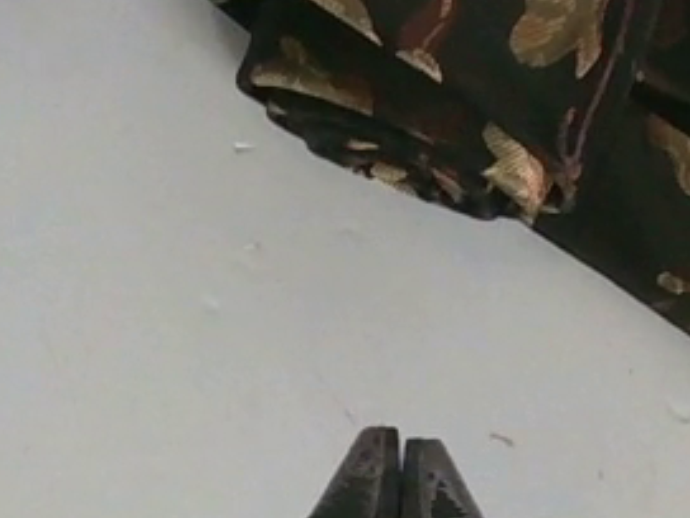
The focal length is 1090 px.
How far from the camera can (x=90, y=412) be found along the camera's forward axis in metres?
0.215

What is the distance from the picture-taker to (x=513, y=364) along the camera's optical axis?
0.836 ft

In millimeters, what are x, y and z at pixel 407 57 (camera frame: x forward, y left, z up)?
(175, -10, 32)

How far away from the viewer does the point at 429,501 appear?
113 mm

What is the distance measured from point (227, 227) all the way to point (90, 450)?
52 mm

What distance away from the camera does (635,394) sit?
26.9 centimetres

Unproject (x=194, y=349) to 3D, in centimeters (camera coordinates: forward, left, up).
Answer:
(22.4, 3.0, -1.9)

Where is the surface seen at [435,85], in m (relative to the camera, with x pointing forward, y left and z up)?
(0.179, -0.015, 0.028)

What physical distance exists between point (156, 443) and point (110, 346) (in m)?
0.021

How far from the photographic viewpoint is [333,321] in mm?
236

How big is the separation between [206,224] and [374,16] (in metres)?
0.068

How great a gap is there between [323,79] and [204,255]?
2.19 inches

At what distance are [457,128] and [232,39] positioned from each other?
0.222ft

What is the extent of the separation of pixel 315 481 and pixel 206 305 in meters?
0.045

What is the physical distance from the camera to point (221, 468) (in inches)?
8.87

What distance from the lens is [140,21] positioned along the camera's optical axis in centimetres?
22.0

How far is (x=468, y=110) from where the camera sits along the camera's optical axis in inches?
6.97

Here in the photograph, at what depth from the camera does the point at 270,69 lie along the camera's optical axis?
189 mm
